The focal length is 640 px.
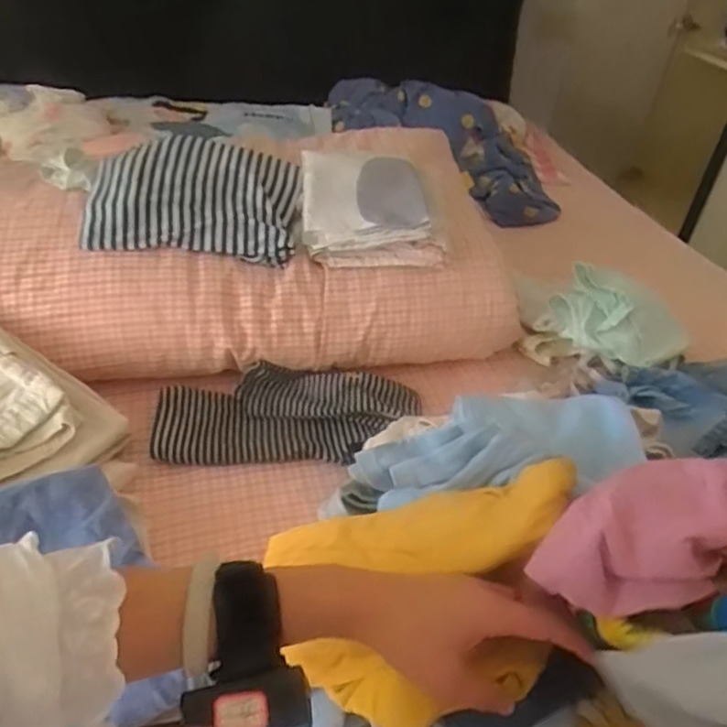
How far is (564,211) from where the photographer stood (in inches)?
54.19

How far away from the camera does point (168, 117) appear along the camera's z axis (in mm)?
1385

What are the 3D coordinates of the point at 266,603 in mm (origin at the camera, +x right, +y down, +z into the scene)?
(-57, 141, 377)

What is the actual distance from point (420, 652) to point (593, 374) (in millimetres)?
603

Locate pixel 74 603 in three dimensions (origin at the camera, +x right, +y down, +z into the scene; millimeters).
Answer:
(-149, 124, 332)

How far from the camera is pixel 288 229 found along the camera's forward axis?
2.759 feet

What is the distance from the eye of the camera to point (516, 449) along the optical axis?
1.667 feet

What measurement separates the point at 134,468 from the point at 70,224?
12.29 inches

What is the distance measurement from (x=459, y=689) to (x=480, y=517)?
109 millimetres

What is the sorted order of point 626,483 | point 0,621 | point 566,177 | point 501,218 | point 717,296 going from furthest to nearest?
point 566,177 → point 501,218 → point 717,296 → point 626,483 → point 0,621

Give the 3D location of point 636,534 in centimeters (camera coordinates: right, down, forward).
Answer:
(15.6, 9.7, 36.7)

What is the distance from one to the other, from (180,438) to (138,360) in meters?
0.113

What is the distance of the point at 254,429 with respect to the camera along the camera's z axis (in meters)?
0.770

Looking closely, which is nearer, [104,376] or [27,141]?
[104,376]

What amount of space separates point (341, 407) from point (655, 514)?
0.459 metres

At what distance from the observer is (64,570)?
341 millimetres

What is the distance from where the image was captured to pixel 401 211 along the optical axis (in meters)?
0.834

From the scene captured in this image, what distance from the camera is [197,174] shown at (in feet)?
2.885

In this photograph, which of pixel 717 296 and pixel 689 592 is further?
pixel 717 296

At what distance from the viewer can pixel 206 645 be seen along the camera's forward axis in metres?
0.372

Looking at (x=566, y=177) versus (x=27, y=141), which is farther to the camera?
(x=566, y=177)

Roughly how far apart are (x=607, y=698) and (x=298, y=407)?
18.59 inches

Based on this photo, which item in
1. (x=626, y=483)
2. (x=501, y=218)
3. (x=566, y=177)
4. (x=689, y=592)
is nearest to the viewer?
(x=689, y=592)
